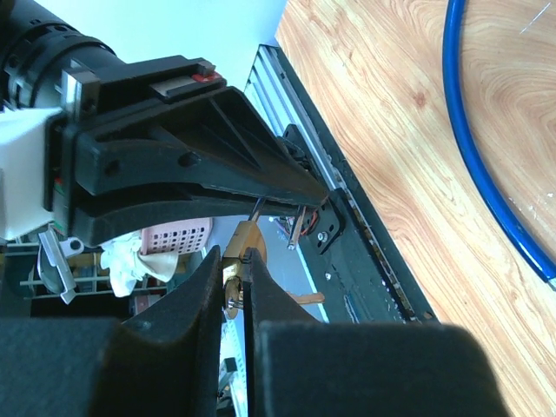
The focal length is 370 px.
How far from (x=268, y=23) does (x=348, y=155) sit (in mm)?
341

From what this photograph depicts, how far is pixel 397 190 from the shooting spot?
1.275ft

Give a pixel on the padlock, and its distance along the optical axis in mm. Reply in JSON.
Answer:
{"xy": [243, 239], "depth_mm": 154}

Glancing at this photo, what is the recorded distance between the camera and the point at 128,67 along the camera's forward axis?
0.524 ft

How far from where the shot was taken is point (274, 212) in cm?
19.6

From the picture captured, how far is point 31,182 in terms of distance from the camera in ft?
0.478

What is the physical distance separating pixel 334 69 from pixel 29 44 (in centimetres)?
38.0

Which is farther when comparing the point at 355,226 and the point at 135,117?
the point at 355,226

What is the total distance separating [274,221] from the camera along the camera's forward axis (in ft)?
2.082

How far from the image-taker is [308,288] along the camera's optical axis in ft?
1.770

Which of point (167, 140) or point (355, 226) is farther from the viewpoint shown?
point (355, 226)

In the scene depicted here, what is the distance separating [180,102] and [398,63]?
28.8 centimetres

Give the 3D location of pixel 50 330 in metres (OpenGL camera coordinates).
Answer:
(-0.021, -0.011, -0.032)

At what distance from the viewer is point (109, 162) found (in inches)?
5.35

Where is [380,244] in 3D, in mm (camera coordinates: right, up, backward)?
(112, -40, -423)

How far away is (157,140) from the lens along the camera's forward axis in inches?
6.23

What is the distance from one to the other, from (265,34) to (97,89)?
604 mm

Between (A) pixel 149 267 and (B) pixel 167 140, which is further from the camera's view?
(A) pixel 149 267
